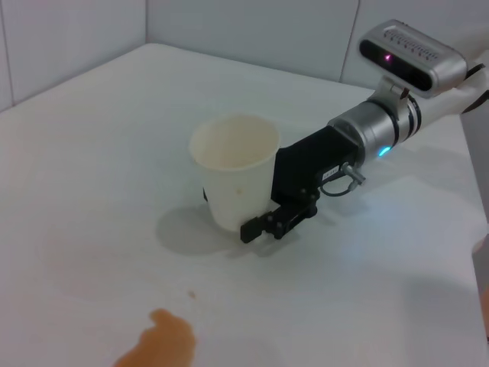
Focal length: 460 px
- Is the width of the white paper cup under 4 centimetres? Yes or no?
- No
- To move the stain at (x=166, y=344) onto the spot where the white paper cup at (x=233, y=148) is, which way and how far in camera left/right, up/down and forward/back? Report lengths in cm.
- 4.5 centimetres right, then 14.3 centimetres up, then 8.3 centimetres forward
